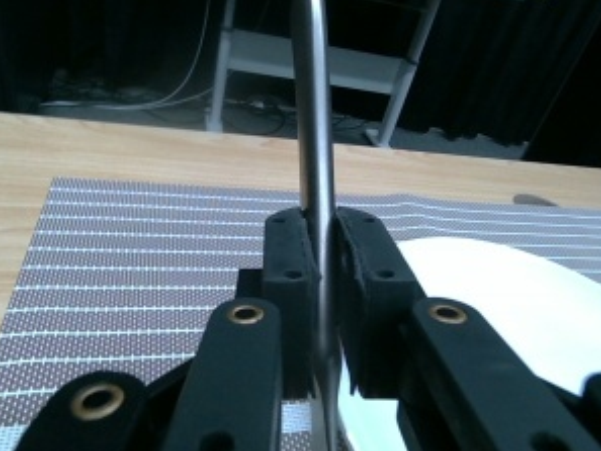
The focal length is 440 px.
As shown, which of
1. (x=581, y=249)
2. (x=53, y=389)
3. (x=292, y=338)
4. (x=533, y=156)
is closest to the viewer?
(x=292, y=338)

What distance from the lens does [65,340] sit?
6.61 inches

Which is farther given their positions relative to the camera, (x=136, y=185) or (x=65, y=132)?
(x=65, y=132)

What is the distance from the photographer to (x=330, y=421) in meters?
0.092

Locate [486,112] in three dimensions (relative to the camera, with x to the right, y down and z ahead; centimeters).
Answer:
(92.7, -56.7, 224.3)

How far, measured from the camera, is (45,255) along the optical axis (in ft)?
0.652

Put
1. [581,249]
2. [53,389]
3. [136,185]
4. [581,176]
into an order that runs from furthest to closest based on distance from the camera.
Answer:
[581,176] > [581,249] > [136,185] > [53,389]

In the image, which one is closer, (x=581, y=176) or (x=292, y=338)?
(x=292, y=338)

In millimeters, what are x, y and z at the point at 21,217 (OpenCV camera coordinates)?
(-143, -4, 215)

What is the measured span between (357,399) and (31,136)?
25.6cm

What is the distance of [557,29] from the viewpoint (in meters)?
2.042

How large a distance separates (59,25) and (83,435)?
1911 mm

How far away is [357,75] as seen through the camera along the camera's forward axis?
1719mm

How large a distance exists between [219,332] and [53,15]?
6.040ft

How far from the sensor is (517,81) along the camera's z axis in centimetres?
216.8

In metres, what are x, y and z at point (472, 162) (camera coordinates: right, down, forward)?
(0.155, -0.057, 0.406)

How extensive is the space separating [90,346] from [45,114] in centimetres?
157.4

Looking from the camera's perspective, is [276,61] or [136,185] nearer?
[136,185]

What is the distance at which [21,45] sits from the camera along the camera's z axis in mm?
1183

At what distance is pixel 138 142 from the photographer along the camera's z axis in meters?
0.299

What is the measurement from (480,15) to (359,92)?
1.979 ft

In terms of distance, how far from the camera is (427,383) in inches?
2.63

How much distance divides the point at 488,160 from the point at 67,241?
36.3 cm
